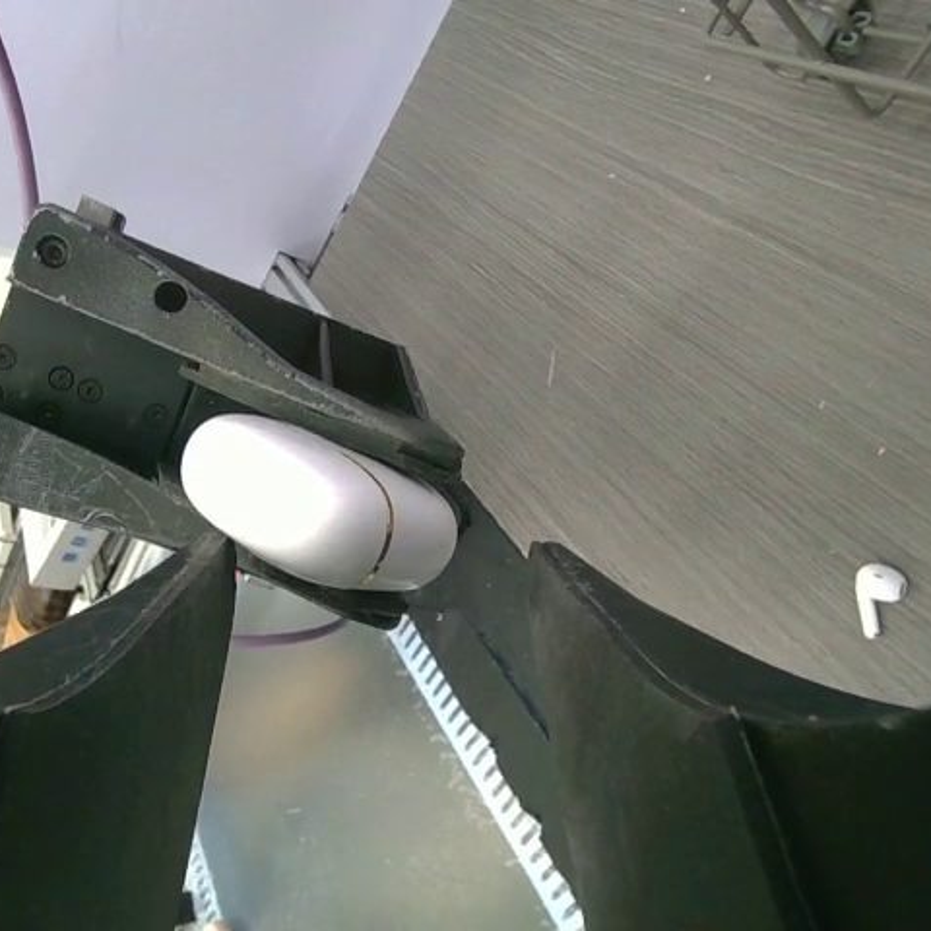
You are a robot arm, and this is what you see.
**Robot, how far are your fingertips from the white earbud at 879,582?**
270mm

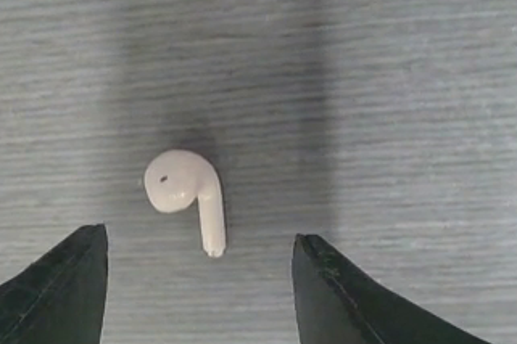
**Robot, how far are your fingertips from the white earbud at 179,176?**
21mm

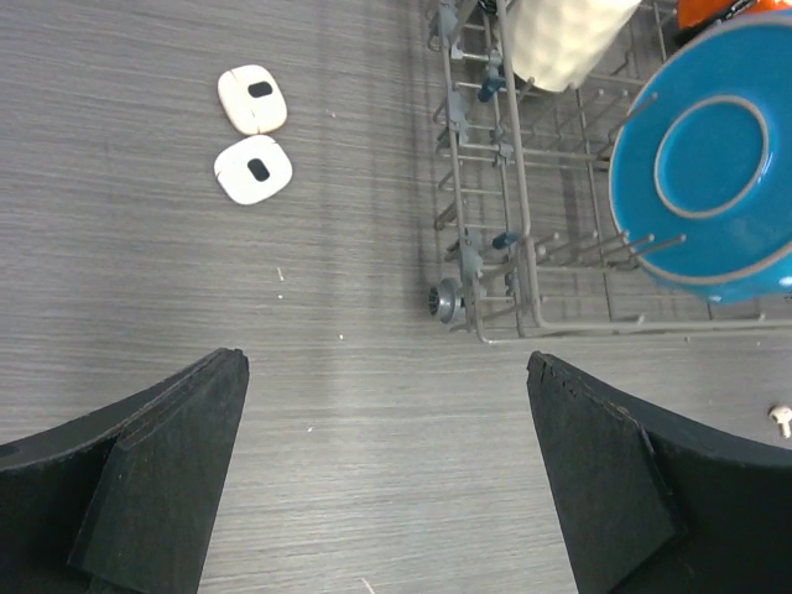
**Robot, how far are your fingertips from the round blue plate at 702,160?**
302mm

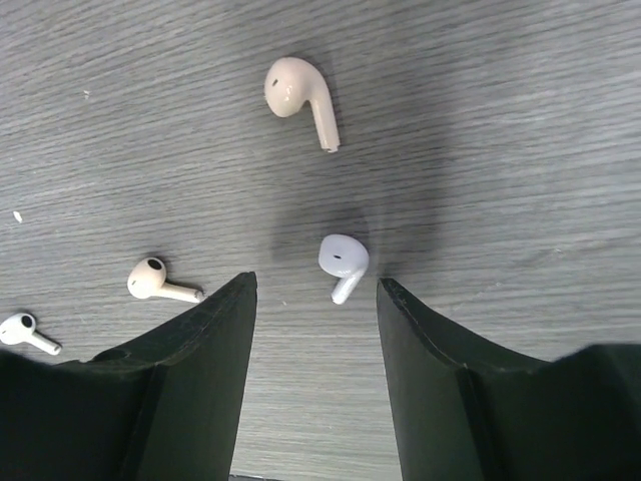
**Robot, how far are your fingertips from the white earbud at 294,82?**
73mm

